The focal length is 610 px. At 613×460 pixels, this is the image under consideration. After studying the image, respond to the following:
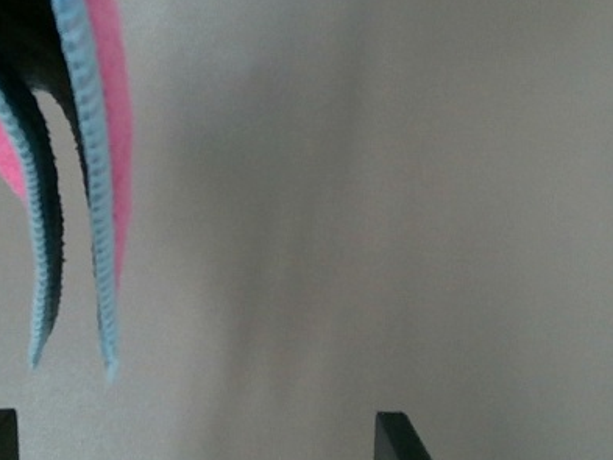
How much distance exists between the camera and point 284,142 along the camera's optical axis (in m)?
0.398

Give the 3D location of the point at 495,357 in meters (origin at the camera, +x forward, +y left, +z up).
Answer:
(0.380, -0.112, -0.076)

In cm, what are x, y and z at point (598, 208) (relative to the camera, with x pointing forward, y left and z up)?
(42.5, -19.3, 1.5)

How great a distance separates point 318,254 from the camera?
0.380m

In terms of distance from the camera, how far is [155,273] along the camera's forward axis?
35.7 centimetres

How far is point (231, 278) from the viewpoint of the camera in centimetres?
36.5

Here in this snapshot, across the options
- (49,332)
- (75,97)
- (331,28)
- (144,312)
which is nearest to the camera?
(75,97)

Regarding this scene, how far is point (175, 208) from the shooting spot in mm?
371

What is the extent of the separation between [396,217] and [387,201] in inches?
0.46

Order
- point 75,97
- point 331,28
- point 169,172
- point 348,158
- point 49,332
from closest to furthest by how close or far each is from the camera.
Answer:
point 75,97 → point 49,332 → point 169,172 → point 348,158 → point 331,28

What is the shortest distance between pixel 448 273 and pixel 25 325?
25.7 centimetres

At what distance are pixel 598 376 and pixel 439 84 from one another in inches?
8.33

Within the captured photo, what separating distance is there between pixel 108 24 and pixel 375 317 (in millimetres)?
265

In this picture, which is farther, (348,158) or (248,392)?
(348,158)

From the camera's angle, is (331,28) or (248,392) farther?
(331,28)

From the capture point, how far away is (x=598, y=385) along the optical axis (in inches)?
15.23

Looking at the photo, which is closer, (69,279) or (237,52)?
(69,279)

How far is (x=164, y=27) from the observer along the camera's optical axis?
408 mm

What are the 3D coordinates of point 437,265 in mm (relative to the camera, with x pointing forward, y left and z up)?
(391, -81, -22)

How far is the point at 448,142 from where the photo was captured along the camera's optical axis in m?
0.421

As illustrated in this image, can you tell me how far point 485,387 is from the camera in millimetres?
374

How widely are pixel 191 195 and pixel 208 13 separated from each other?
0.457 ft

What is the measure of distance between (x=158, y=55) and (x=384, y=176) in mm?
174
